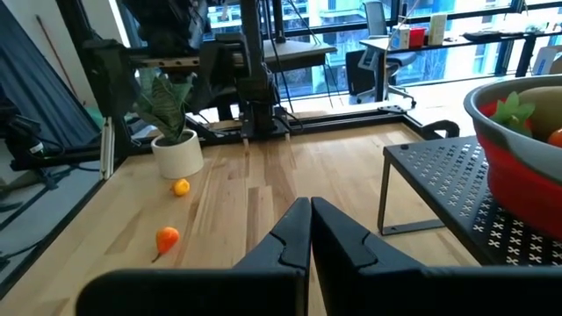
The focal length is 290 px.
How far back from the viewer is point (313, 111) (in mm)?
861

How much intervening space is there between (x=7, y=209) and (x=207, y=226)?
2.634 metres

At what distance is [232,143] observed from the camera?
0.745 meters

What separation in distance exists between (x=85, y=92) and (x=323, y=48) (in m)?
3.239

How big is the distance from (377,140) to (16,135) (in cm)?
87.0

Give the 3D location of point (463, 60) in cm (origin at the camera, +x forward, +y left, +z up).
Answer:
(350.7, -218.7, 121.7)

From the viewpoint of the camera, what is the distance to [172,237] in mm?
414

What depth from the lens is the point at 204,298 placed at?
35 millimetres

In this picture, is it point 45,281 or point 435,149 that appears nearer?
point 435,149

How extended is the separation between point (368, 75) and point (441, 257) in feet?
10.919

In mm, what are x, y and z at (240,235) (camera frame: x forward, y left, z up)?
(431, 71, -118)

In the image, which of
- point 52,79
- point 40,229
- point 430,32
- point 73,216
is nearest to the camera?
point 73,216

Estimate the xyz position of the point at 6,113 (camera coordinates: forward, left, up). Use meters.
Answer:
(0.656, 0.653, 0.103)

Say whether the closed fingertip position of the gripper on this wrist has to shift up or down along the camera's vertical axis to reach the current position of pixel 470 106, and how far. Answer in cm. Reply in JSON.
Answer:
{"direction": "up", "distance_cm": 5.8}

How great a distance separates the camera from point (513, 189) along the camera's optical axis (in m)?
0.194

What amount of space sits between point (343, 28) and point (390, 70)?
788mm

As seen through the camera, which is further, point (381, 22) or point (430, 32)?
point (381, 22)

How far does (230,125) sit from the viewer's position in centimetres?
82.9

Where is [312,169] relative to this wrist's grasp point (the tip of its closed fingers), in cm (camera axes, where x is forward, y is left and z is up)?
(47.6, -4.1, -0.6)

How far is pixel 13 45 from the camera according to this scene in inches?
91.72

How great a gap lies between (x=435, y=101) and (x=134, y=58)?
350.1 centimetres

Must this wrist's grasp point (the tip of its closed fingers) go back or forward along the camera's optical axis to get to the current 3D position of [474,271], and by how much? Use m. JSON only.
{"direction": "back", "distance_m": 0.074}

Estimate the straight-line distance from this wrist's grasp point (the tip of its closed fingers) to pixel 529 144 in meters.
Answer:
0.134

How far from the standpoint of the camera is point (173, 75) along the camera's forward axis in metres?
0.353

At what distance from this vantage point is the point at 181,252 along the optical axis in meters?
0.410

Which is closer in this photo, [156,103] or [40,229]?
[156,103]

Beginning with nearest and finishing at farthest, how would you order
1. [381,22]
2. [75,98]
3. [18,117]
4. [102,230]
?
[102,230]
[18,117]
[75,98]
[381,22]
